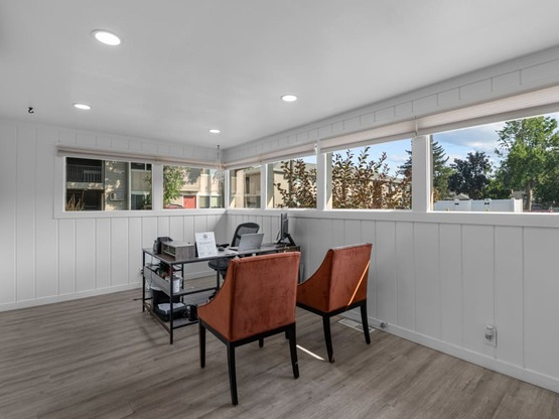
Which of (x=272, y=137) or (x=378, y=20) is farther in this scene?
(x=272, y=137)

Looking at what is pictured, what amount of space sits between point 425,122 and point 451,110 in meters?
0.25

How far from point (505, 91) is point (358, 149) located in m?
1.60

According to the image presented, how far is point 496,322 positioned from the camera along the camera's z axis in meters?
2.35

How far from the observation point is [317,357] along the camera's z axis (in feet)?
8.71

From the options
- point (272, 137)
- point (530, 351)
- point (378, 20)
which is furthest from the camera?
point (272, 137)

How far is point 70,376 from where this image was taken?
246cm

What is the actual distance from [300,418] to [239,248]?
1956 millimetres

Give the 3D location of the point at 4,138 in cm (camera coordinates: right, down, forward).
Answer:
(-332, -86, 398)

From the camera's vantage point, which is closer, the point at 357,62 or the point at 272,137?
the point at 357,62

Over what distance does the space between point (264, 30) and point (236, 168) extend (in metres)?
3.90

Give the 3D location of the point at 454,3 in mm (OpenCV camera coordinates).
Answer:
(935, -1096, 1622)

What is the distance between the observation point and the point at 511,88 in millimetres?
2236

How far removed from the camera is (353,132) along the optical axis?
345 centimetres

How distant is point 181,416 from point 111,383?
746 millimetres

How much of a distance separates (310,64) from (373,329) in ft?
8.47

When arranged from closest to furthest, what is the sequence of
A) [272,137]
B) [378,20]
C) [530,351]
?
[378,20] < [530,351] < [272,137]

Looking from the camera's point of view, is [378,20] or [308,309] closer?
[378,20]

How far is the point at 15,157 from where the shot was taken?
13.3ft

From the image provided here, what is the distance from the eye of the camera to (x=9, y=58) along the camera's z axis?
236cm

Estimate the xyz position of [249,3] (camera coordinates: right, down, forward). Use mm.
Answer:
(-156, -1092, 1672)

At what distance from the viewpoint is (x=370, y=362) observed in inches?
100

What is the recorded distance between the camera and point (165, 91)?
9.77ft
